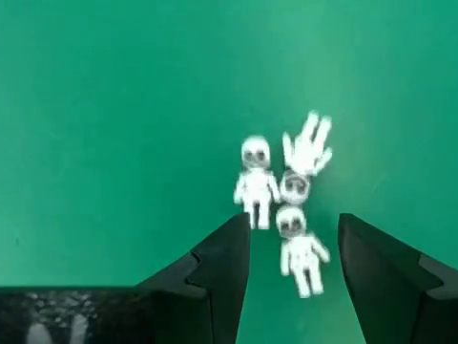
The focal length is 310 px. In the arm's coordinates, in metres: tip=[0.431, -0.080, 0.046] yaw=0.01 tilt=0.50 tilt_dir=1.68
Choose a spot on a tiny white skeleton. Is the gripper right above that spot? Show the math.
Tiny white skeleton: at (256, 191)
Going straight down, the gripper lands at: (293, 225)
Error right in the image: about -0.014 m
Error up in the image: about 0.013 m
Image right, in the arm's axes = (cos(yaw), sin(yaw)) = (cos(0.01), sin(0.01)) = (1.000, 0.010)
Image up, in the arm's axes = (-sin(yaw), cos(yaw)) = (-0.010, 1.000)
Move = error right * image right + error up * image up = -0.014 * (1.000, 0.010) + 0.013 * (-0.010, 1.000) = (-0.014, 0.013) m
New position = tip + move = (0.431, -0.080) + (-0.014, 0.013) = (0.417, -0.067) m
Distance to move = sqrt((-0.014)^2 + 0.013^2) = 0.019 m
Lined up (within 0.02 m)? 0.019 < 0.02, so yes
